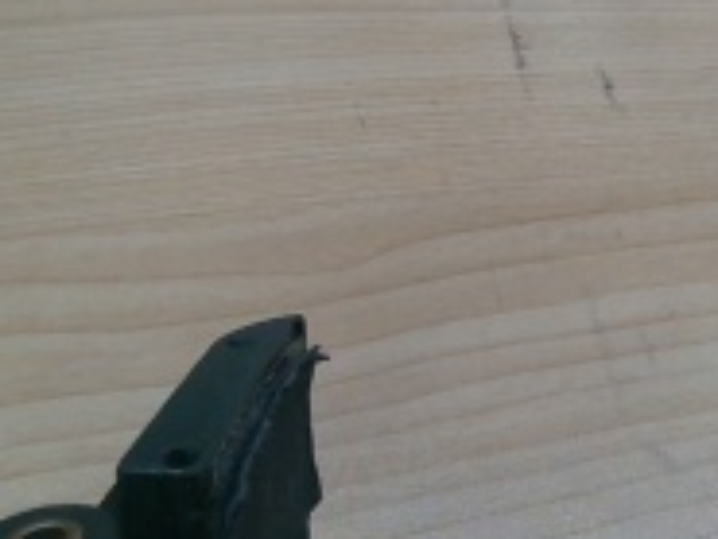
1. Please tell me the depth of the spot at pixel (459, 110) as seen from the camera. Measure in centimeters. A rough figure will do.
Around 22 cm
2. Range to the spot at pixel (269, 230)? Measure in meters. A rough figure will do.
Around 0.20 m
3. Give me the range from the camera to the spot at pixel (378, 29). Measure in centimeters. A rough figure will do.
Around 24 cm
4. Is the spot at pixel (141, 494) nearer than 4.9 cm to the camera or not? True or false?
False
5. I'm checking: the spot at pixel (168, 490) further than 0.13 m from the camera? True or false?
False
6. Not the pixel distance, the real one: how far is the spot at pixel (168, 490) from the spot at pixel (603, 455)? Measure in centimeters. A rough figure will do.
Around 11 cm
